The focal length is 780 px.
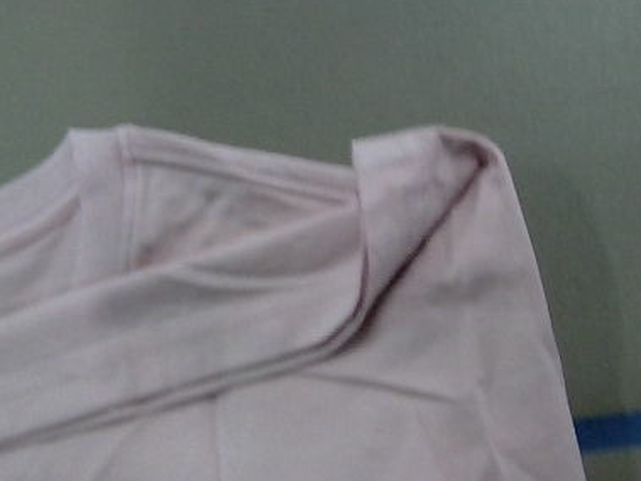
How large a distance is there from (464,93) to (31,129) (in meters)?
0.160

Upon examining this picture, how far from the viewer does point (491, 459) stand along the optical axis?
223 millimetres

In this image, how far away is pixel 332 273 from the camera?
247mm

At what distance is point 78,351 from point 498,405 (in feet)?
0.469

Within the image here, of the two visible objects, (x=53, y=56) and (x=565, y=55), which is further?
(x=53, y=56)

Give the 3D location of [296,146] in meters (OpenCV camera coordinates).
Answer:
(-0.008, -0.031, 0.259)

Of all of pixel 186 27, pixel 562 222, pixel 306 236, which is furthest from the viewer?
pixel 186 27

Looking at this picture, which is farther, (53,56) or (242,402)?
(53,56)

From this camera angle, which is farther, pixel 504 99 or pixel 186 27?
pixel 186 27

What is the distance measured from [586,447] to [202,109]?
0.165 meters

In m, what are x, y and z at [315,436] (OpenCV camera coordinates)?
(-0.001, 0.060, 0.242)

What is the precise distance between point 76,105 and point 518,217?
16.5 centimetres

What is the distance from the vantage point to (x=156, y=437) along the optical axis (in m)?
0.261

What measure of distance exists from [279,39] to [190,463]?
0.142m

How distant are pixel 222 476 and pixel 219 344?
0.134 feet

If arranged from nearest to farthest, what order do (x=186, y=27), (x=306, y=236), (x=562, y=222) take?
(x=562, y=222) → (x=306, y=236) → (x=186, y=27)

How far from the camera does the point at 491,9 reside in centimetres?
24.4

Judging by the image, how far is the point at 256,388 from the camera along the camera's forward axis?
0.251m

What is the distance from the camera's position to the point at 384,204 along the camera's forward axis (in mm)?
241

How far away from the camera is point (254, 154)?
26.2cm

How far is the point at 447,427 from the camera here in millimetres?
227

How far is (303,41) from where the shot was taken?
10.37 inches

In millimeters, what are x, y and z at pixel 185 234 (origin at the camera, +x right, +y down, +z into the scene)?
(-45, -2, 267)
